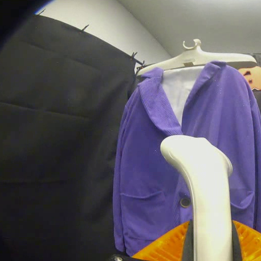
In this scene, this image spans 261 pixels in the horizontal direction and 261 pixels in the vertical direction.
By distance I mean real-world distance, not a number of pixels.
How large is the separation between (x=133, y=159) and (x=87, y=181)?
0.567 meters

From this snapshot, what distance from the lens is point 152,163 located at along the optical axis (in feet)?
1.206

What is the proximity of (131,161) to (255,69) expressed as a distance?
1.040m

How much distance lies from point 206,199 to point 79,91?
96.8cm

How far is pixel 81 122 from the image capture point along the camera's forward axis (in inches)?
36.36

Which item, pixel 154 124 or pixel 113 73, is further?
pixel 113 73

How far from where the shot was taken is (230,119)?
0.980 feet

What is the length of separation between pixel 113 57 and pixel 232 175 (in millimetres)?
1227

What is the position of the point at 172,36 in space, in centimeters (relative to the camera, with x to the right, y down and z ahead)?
(46.2, -183.7, 239.2)

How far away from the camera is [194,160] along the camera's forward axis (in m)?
0.134

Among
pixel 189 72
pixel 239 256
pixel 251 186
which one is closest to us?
pixel 239 256

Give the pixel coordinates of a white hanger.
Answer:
(197, 57)

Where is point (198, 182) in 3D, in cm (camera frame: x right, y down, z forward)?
(5.2, 4.8, 11.8)

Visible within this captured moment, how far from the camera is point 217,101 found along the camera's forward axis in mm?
318

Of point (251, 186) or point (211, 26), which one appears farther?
point (211, 26)

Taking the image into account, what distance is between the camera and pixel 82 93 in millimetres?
953

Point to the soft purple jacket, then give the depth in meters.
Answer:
[145, 164], 0.377 meters

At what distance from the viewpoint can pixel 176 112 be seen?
1.284 ft

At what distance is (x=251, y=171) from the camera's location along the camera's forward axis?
24.1 centimetres

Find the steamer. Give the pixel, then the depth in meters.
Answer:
(206, 204), 0.103 meters
